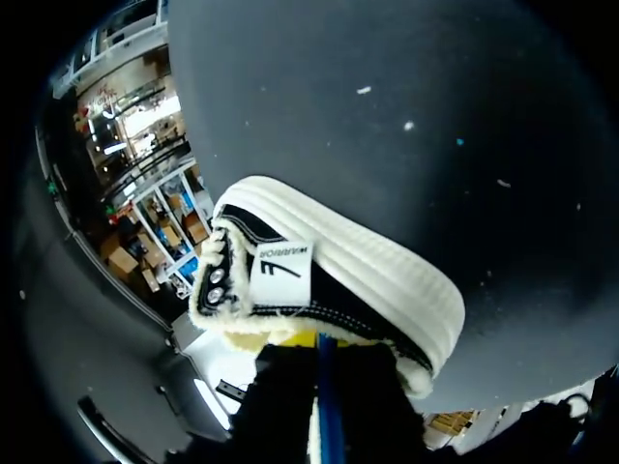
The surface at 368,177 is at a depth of 0.089 metres.
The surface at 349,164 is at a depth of 0.092 metres.
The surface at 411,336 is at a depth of 0.071 metres.
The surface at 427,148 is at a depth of 0.059 metres.
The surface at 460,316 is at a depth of 0.077 metres.
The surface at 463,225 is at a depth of 0.065 metres.
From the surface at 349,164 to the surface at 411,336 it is 0.082 metres.
